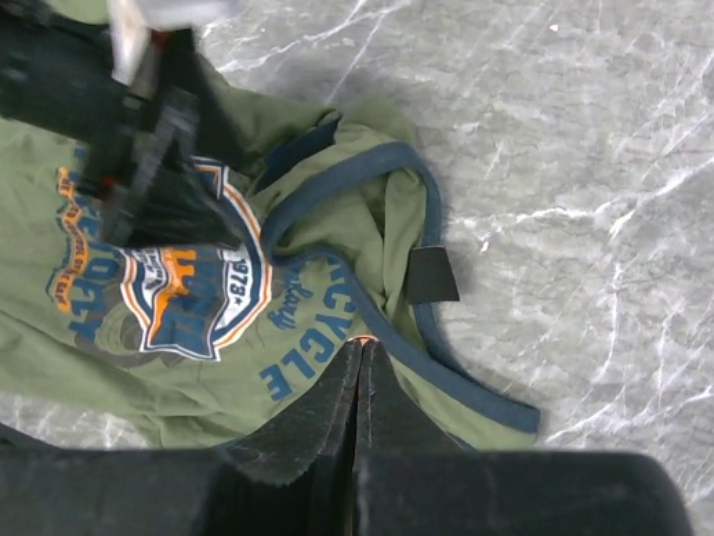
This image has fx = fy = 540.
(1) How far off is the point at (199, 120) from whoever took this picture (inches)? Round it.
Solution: around 14 inches
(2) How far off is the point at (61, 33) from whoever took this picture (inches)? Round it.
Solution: around 10 inches
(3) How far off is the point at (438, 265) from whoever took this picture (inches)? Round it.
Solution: around 15 inches
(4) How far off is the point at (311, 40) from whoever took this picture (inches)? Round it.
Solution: around 16 inches
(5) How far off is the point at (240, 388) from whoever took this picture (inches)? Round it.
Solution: around 16 inches
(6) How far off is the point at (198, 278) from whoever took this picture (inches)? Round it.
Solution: around 17 inches
